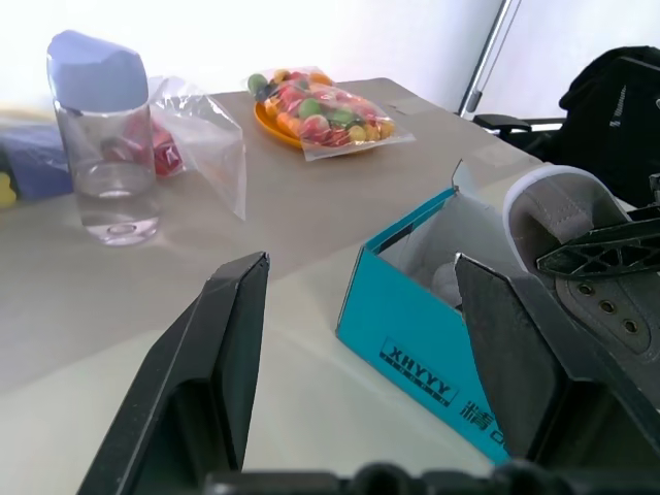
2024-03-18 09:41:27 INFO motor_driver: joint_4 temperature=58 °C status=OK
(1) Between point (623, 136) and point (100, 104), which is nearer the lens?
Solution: point (100, 104)
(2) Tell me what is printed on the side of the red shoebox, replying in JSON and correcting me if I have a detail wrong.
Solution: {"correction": "The box is teal blue, not red", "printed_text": "XHYYY, with Chinese characters nearby"}
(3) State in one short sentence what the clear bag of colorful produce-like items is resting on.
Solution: The bag is resting on an orange plate on the table.
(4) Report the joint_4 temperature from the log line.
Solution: 58 °C
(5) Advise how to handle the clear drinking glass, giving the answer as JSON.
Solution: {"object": "clear glass", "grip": "gently around the sides", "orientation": "keep upright", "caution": "avoid squeezing hard or knocking it over"}
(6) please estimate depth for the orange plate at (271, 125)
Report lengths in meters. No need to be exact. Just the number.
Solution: 0.54
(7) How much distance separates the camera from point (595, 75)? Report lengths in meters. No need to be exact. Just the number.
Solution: 1.03
